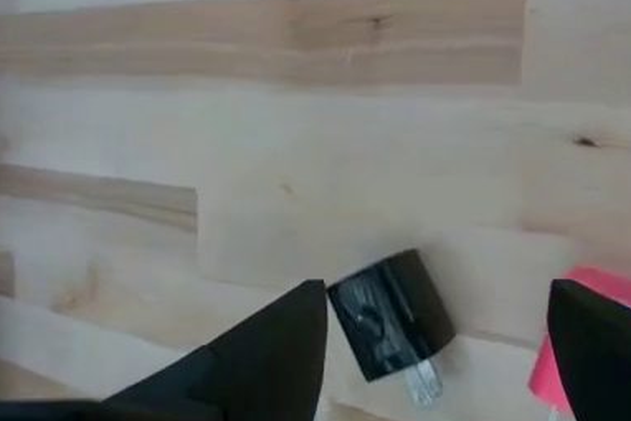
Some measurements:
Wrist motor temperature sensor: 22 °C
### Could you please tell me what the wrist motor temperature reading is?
The wrist motor temperature reading is 22 °C.

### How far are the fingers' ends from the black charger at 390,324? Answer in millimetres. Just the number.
81

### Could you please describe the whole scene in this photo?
The view looks down on a pale wooden surface with darker streaks of grain. A small, black, boxy object with a clear or silvery piece sticking out lies between two dark gripper fingers. A bright pink object is partly hidden behind the finger on the right.

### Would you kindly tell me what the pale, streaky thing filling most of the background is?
It is a surface made of light-coloured wood.

